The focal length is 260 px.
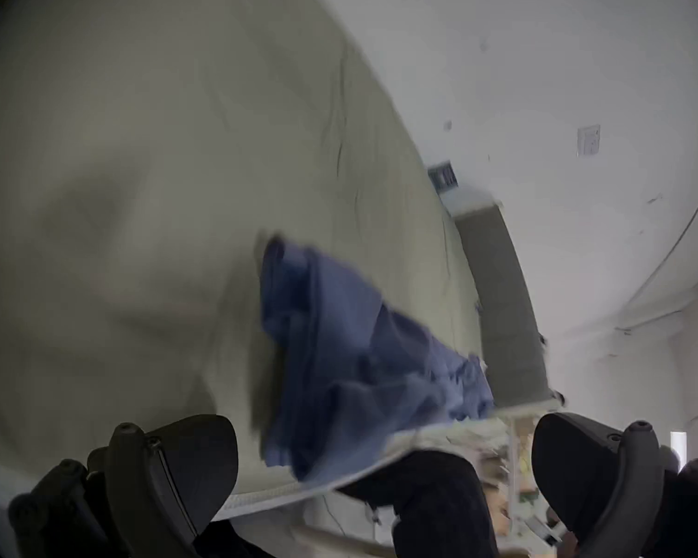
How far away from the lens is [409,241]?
20.09 inches

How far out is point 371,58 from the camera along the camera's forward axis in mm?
802

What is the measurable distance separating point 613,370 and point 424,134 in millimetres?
5854

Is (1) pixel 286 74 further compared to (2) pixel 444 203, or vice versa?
(2) pixel 444 203

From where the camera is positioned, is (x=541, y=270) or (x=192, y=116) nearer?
(x=192, y=116)

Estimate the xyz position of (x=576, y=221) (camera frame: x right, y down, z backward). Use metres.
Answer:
(1.686, -0.460, -1.445)

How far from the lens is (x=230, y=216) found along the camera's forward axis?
5.57 inches

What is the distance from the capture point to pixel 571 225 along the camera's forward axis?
1.480m

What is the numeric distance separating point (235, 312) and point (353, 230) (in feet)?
0.598

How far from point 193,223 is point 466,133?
1328mm

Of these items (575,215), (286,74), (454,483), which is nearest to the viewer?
(286,74)

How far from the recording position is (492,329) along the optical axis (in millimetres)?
1058

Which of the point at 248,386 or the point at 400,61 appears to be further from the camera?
the point at 400,61

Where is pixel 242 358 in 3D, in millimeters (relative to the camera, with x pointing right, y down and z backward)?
(-57, 41, -127)

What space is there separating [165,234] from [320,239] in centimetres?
13.5

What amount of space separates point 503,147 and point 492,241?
1.716ft

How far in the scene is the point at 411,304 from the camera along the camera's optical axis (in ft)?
1.405

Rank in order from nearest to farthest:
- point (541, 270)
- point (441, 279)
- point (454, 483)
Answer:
point (454, 483) < point (441, 279) < point (541, 270)

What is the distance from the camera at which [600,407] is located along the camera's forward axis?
3.033 metres

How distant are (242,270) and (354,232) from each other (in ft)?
0.543

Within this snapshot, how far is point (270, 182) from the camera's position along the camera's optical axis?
0.178 meters

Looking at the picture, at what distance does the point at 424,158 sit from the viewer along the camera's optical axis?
122.9cm

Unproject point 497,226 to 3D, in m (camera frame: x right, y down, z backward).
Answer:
(0.830, -0.311, -1.312)
